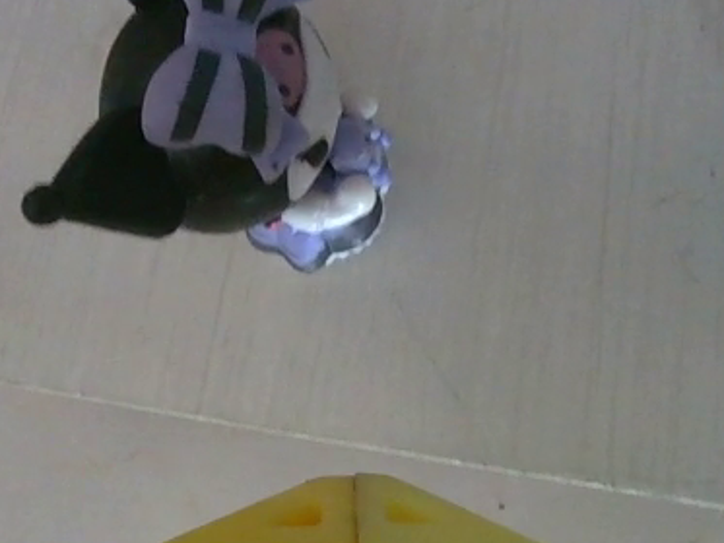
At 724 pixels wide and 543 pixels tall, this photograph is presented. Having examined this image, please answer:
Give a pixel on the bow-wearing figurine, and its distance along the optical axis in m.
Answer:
[214,92], 0.089 m

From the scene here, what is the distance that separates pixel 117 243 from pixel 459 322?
7.4 centimetres

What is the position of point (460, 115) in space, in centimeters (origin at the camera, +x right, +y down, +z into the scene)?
(1.8, -2.8, 13.8)

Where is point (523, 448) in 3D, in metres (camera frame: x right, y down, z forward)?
(0.025, 0.027, 0.119)

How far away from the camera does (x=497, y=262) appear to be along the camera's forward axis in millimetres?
128

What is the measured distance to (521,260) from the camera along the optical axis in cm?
12.7

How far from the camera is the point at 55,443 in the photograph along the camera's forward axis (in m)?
0.226

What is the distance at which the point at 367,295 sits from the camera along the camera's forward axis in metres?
0.135

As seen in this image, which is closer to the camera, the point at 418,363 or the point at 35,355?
the point at 418,363

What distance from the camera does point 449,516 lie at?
0.266 feet

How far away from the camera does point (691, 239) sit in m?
0.119

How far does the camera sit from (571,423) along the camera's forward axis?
118 mm

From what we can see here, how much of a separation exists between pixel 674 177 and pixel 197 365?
9.0 cm

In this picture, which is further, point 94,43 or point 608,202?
point 94,43

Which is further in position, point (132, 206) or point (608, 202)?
point (608, 202)

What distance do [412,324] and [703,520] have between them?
0.281 ft

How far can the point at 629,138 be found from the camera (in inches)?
4.98
